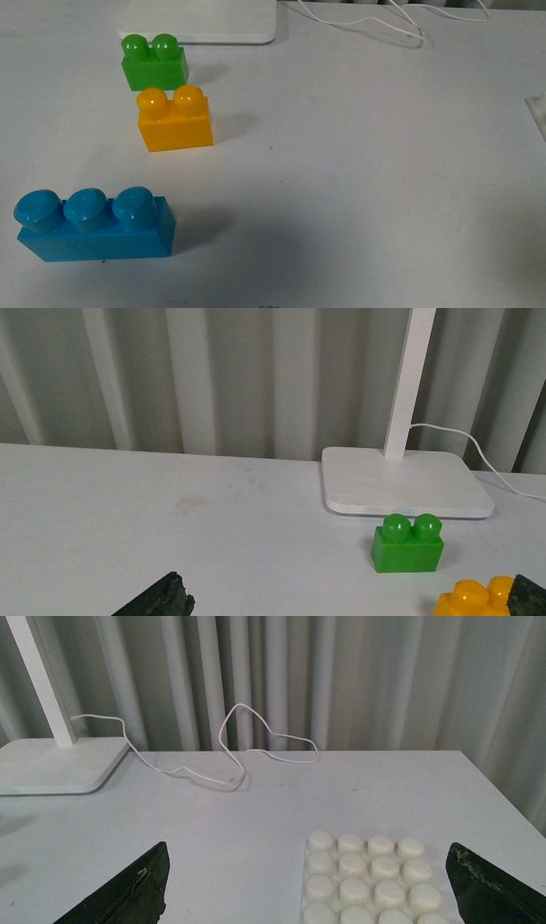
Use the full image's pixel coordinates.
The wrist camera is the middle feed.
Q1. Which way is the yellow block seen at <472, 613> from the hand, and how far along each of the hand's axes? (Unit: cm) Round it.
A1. 12 cm right, 16 cm down and 15 cm forward, relative to the hand.

